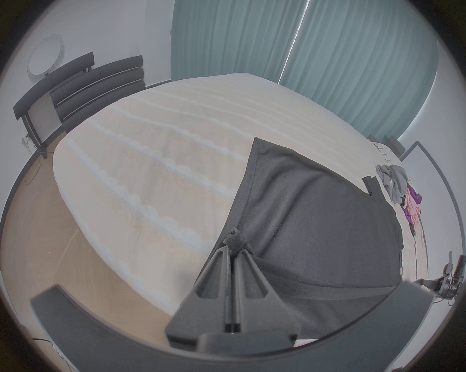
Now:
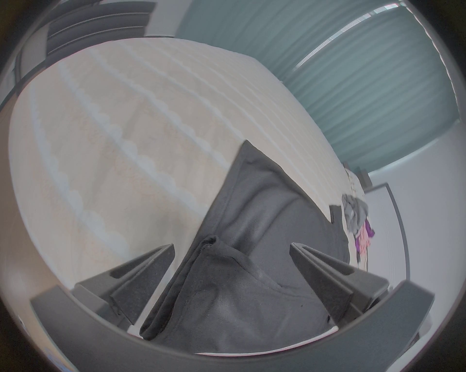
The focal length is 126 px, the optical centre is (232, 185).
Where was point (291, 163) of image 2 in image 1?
[306, 147]
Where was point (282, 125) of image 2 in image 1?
[289, 118]
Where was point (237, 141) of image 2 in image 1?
[248, 141]
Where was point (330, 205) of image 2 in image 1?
[363, 178]
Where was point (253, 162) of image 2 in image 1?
[266, 152]
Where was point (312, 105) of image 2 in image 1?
[316, 92]
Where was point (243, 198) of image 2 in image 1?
[264, 180]
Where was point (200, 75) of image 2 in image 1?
[205, 103]
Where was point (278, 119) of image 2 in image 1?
[283, 115]
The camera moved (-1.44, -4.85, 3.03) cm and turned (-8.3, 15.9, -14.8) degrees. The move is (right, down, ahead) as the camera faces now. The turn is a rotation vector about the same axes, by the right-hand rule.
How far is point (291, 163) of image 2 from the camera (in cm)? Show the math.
Same point in image 1: (306, 147)
Lens distortion: too large to triangulate
Depth by eye ~ 30.4 cm
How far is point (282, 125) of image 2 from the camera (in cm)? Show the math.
Same point in image 1: (289, 118)
Lens distortion: too large to triangulate
Depth by eye ~ 37.7 cm
